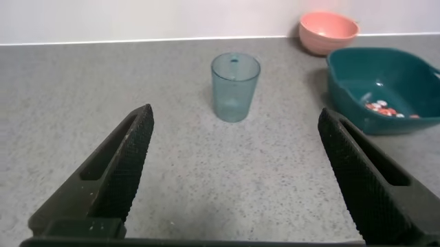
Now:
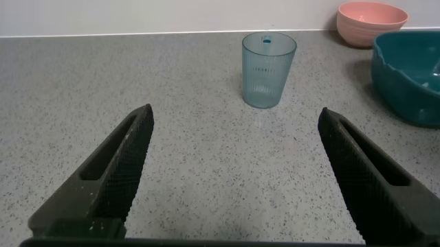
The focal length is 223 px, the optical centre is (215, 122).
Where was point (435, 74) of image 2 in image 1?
[378, 84]
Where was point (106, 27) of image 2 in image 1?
[75, 35]
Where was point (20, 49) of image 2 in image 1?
out of view
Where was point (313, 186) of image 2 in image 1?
[276, 195]
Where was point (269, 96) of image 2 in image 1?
[237, 111]
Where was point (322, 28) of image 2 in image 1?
[286, 35]
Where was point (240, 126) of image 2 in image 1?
[213, 141]
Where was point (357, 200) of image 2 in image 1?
on the gripper
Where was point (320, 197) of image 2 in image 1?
[281, 204]
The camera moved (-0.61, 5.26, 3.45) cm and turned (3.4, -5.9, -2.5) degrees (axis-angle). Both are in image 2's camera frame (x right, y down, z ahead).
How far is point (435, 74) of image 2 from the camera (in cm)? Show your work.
In image 1: (378, 84)
Lens distortion: small
Without the rotation = (378, 84) rotated by (-3.4, 5.9, 2.5) degrees = (416, 103)
Shift in y = 103 - 74 = 29 px
Pixels from centre = 103 - 122 = -19 px
Depth = (focal length · move down - pixels from centre · move ahead) / shift = (223 · 5.26 - (-19) · 3.45) / 29 = (1172.98 - (-65.55)) / 29 = 1238.53 / 29 = 42.7 cm
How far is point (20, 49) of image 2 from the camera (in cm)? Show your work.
In image 1: out of view, so can't triangulate
Estimated depth ≈ 59.3 cm
